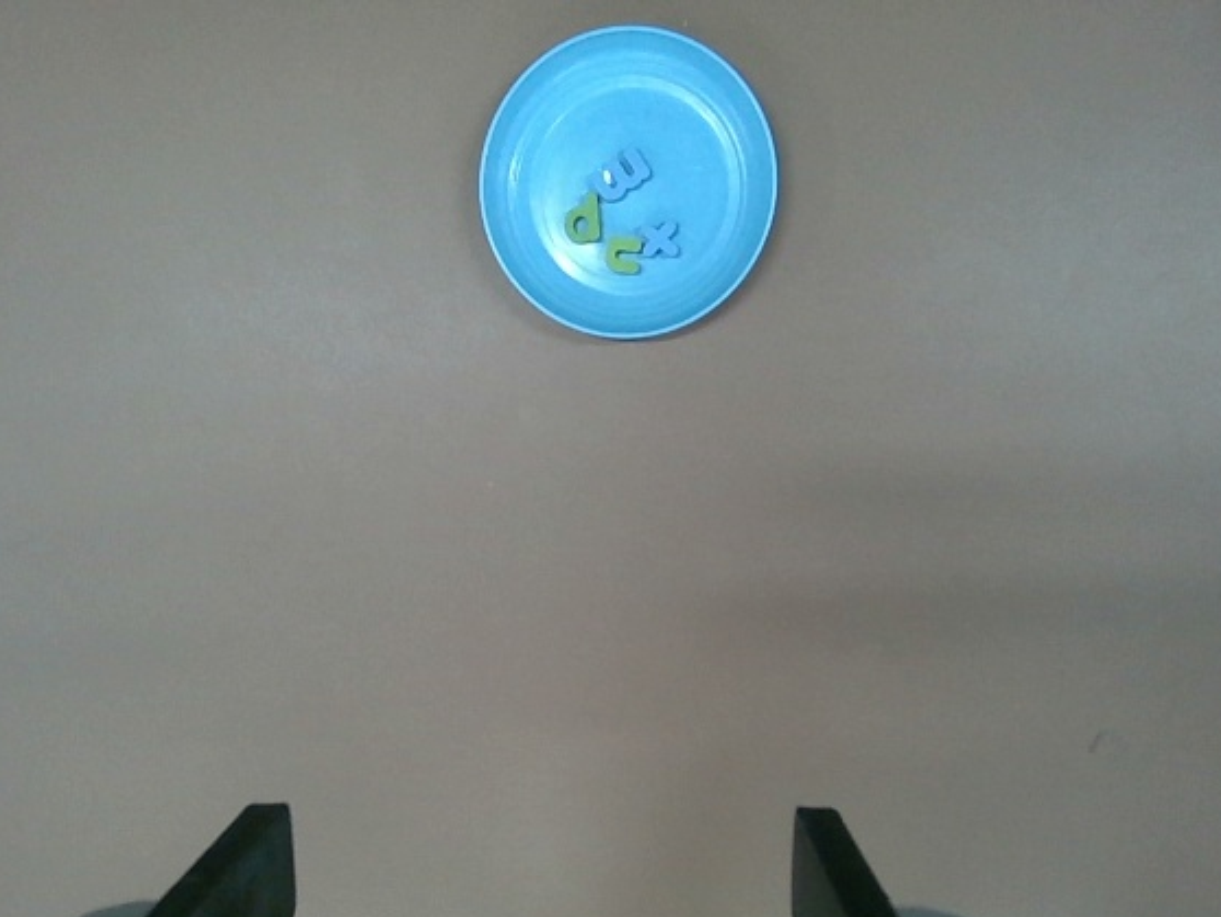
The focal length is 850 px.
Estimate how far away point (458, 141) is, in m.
0.59
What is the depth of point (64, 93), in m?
0.60
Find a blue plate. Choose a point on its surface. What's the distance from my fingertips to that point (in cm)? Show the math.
Where the fingertips would meet: pixel (542, 855), depth ~ 16.4 cm
Blue plate: pixel (543, 130), depth ~ 57.6 cm
Ahead = object depth - fingertip depth = 57.6 - 16.4 = 41.2 cm
Right of the fingertips ~ -2.5 cm
Down from the fingertips ~ -33.8 cm
Straight-line distance = sqrt(ahead**2 + right**2 + down**2) = sqrt(41.2**2 + (-2.5)**2 + (-33.8)**2) = 53.3 cm
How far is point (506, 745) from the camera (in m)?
0.67
